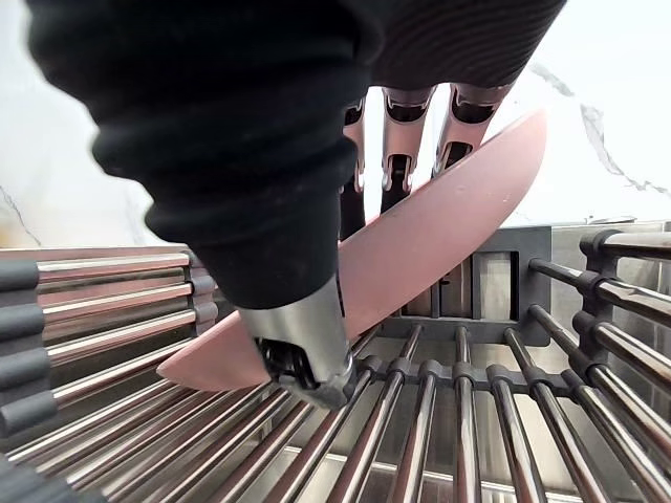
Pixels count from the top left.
Not the pixel distance, the real one: how far is the spot at pixel (156, 45) from the dish located at (450, 211) (centimetres)? A rough figure will do.
9
How much is the distance from the spot at pixel (253, 141) to the spot at pixel (273, 357) (centimetres)? A rough figure will do.
5
Guess how far the dish located at (450, 211) is from the lens. Give it in centimetres. A rough figure will do.
11
I'm trying to tell which is farther from the camera, the spot at pixel (253, 141) or the spot at pixel (507, 56).
spot at pixel (507, 56)
Depth reading at the spot at pixel (320, 259) (centimetres)? A rough figure will do.
6
Which sits further from the lens, the spot at pixel (156, 45) or the spot at pixel (478, 16)?
spot at pixel (478, 16)
